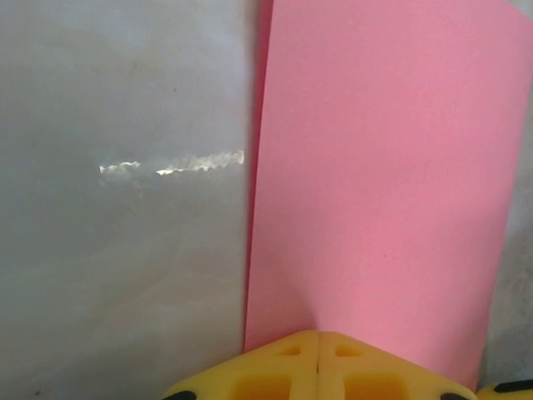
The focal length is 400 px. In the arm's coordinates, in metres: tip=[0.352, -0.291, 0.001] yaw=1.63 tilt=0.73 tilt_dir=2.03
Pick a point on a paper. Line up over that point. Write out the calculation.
Paper: at (399, 63)
Spot straight below the gripper: (317, 350)
Offset right in the picture ≈ 0.013 m
Offset up in the picture ≈ 0.064 m
Picture right, in the arm's axes = (cos(yaw), sin(yaw)) = (cos(1.63), sin(1.63)) = (-0.059, 0.998)
Picture up, in the arm's axes = (-sin(yaw), cos(yaw)) = (-0.998, -0.059)
Move = offset right × picture right + offset up × picture up = 0.013 × (-0.059, 0.998) + 0.064 × (-0.998, -0.059) = (-0.065, 0.009) m
Target = tip + move = (0.352, -0.291) + (-0.065, 0.009) = (0.287, -0.282) m
Length of the move = √((-0.065)² + 0.009²) = 0.066 m
Lined up already (within 0.02 m)? 0.066 ≥ 0.02, so no
